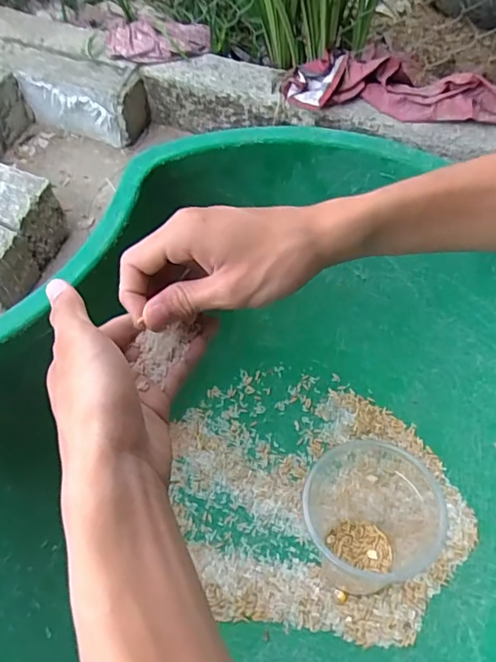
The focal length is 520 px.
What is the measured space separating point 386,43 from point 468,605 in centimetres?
138.2

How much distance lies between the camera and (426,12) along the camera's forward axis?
1428 millimetres

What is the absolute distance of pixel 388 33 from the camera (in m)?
1.387

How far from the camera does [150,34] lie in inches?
47.52

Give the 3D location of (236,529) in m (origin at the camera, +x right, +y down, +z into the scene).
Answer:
(-0.010, 0.174, 0.456)

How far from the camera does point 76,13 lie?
1364 millimetres

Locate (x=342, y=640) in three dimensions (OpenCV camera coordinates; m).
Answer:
(0.073, 0.240, 0.403)

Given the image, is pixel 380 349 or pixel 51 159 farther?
pixel 51 159

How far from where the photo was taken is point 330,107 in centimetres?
111.6

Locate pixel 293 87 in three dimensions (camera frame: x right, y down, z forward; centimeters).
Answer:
(9.7, -52.6, 112.4)

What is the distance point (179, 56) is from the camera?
4.000 ft

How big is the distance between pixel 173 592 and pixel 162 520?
3.3cm

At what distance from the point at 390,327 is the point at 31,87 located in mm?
1186

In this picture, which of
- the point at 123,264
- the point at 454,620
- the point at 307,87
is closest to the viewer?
the point at 123,264

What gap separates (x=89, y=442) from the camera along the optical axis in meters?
0.243

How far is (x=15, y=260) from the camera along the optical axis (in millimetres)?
1049

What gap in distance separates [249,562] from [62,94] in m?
1.204

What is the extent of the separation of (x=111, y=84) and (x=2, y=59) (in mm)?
310

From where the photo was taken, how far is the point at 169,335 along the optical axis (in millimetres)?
346

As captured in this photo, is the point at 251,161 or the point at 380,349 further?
the point at 380,349

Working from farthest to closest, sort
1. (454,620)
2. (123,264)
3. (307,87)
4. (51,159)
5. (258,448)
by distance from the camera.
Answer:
(51,159), (307,87), (258,448), (454,620), (123,264)

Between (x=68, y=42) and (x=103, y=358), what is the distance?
1.296 meters

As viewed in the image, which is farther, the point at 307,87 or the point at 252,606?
the point at 307,87
